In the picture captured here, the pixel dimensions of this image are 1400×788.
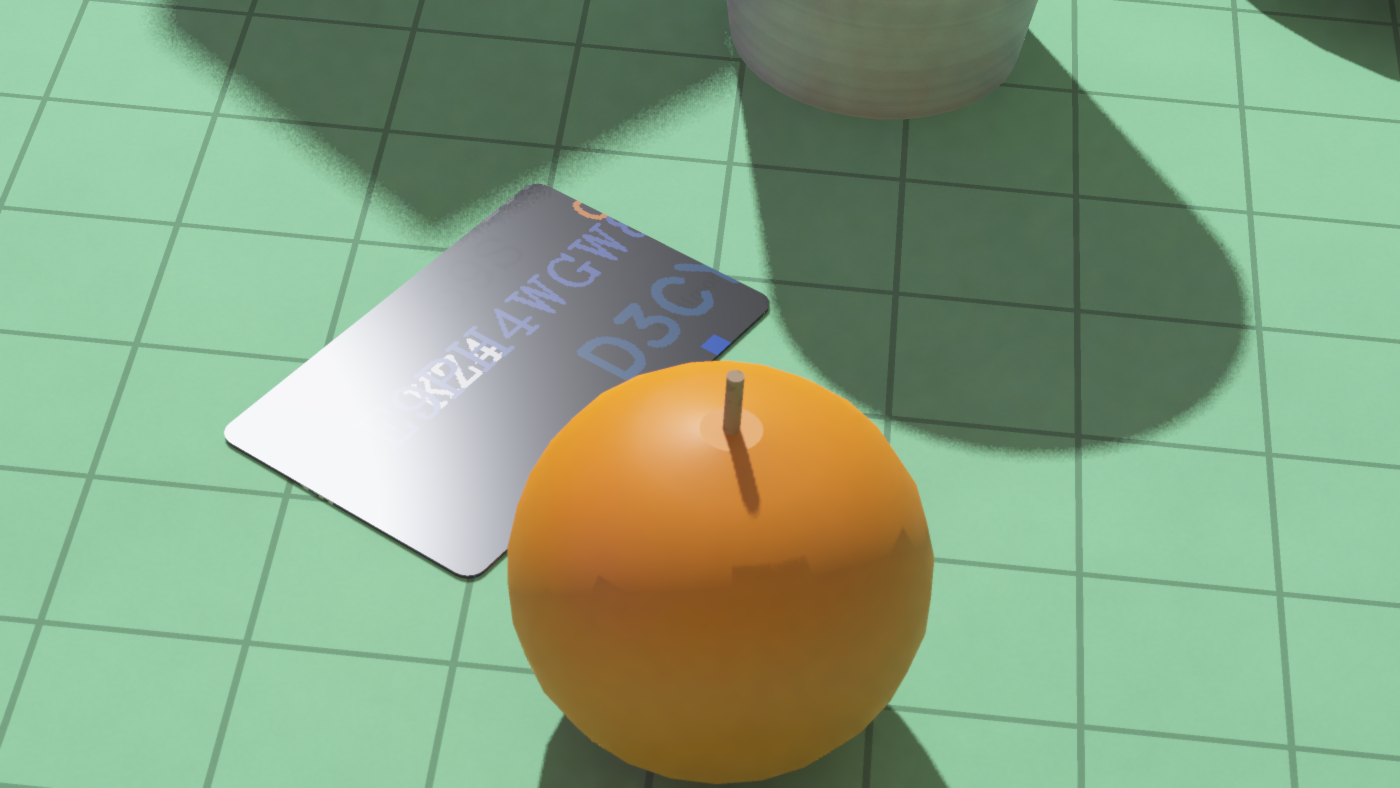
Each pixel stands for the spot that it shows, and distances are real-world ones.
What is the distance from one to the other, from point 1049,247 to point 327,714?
6.58 inches

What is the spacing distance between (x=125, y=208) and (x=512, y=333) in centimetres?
7.7

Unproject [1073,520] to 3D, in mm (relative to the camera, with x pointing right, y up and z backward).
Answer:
(61, -21, -478)

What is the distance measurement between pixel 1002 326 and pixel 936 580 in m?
0.064

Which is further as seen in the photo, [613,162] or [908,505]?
[613,162]

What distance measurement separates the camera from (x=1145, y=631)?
0.461 m

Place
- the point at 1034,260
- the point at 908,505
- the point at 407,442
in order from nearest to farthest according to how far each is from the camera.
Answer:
the point at 908,505, the point at 407,442, the point at 1034,260

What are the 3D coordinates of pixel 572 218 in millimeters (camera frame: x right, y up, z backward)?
(-23, 32, -526)

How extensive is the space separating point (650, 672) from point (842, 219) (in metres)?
0.153

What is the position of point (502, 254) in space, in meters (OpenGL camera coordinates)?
(-0.035, 0.025, -0.518)

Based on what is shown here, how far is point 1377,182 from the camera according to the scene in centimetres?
54.7

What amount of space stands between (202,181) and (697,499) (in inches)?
6.63

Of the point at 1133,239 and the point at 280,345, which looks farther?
the point at 1133,239

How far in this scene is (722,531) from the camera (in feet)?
1.302

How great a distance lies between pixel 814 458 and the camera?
40.5cm

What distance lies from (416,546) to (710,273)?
0.276ft

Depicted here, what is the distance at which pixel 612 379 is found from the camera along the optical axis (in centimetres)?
49.6

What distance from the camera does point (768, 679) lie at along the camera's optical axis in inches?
15.70

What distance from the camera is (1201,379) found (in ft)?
1.655

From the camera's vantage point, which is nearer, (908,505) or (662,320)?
(908,505)

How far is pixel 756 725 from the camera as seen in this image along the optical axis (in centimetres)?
40.3

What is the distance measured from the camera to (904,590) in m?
0.409

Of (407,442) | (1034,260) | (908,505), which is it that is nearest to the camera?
(908,505)
